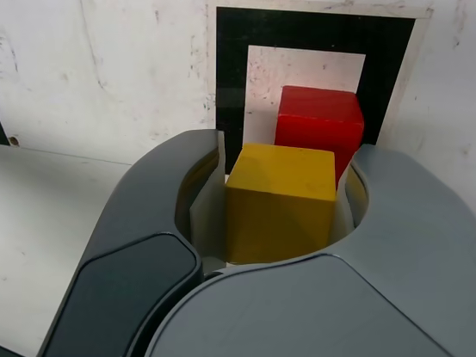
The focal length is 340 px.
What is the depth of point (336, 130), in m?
0.15
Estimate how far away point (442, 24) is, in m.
0.16
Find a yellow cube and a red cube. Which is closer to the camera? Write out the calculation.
Yellow cube: at (274, 220), depth: about 11.5 cm
Red cube: at (316, 119), depth: about 15.4 cm
Comparison: 11.5 < 15.4
Answer: yellow cube
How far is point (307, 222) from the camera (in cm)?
11.2
